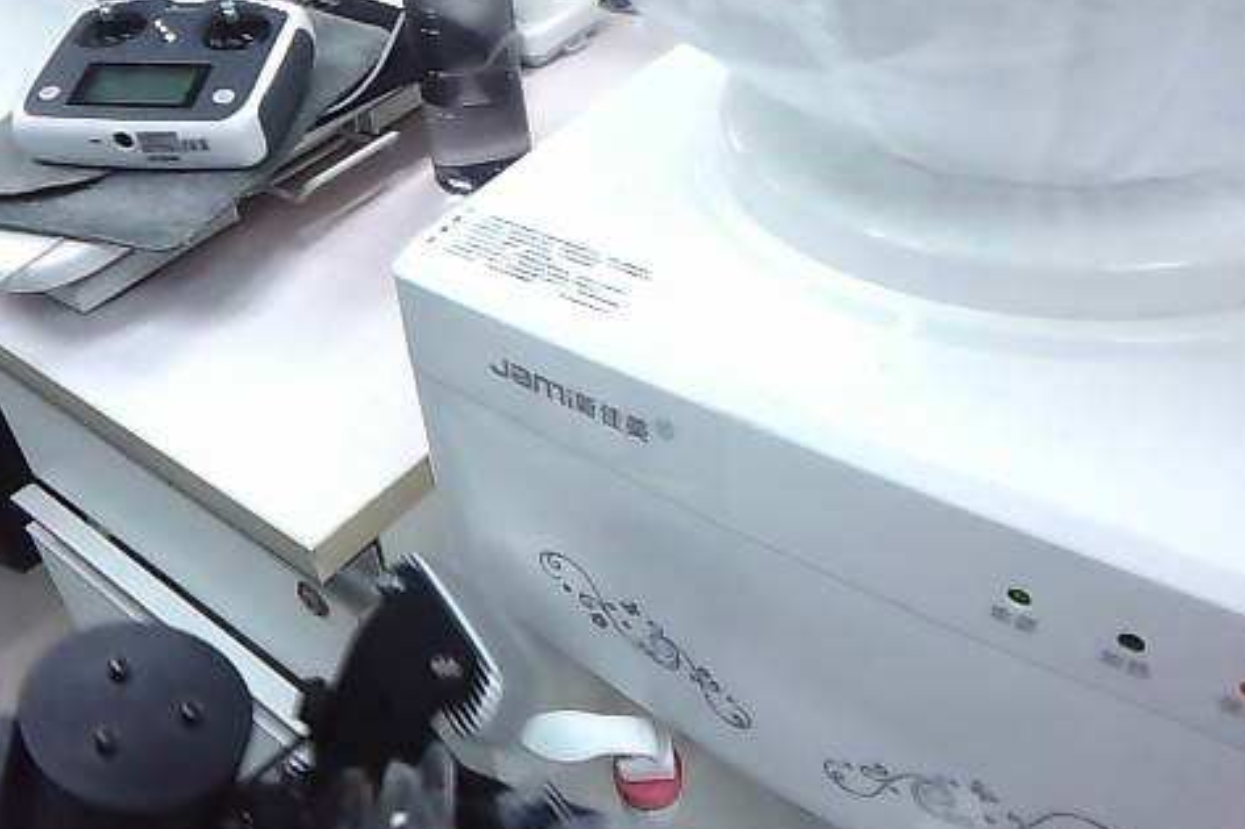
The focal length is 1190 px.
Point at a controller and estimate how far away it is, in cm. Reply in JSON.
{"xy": [175, 77], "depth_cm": 76.0}
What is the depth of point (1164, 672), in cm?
25.9
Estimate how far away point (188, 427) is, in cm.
65.6
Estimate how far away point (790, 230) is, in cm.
35.2
